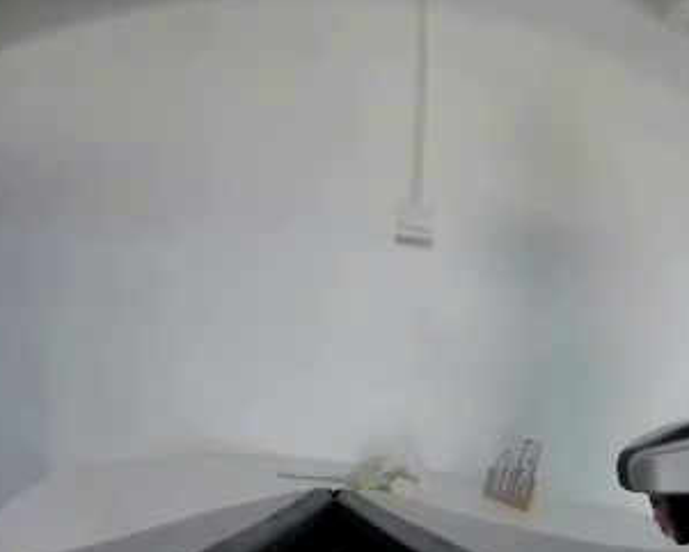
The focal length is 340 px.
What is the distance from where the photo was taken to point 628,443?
0.741 meters

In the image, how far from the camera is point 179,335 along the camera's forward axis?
79.5 centimetres

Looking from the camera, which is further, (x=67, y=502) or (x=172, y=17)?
(x=172, y=17)

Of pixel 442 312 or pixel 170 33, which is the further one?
pixel 170 33

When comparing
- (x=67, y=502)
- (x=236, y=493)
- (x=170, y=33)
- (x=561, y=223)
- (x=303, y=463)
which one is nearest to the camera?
(x=67, y=502)

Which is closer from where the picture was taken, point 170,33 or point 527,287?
point 527,287

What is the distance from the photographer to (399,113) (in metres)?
0.884

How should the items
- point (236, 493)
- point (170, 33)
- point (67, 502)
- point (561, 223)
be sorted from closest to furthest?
1. point (67, 502)
2. point (236, 493)
3. point (561, 223)
4. point (170, 33)

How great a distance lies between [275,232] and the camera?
32.84 inches

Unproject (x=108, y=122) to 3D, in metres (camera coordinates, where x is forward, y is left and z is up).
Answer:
(0.896, 0.703, 0.485)

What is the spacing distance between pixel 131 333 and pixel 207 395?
0.863ft

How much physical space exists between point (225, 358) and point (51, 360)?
1.824 feet

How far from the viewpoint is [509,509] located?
56.9 cm

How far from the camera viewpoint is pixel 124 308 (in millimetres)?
807

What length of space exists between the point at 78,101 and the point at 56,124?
4.21 inches

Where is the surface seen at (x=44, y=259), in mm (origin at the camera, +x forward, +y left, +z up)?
(833, 886, 74)

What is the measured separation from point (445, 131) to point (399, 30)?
36.5 cm

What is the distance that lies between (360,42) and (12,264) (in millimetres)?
1250

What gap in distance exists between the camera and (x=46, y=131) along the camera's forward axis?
902mm

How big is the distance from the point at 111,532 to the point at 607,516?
0.950 metres

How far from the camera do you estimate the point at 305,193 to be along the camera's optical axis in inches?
33.44

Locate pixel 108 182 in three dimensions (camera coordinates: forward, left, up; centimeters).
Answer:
(86.4, 66.4, 28.4)

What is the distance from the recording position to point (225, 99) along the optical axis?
2.939ft
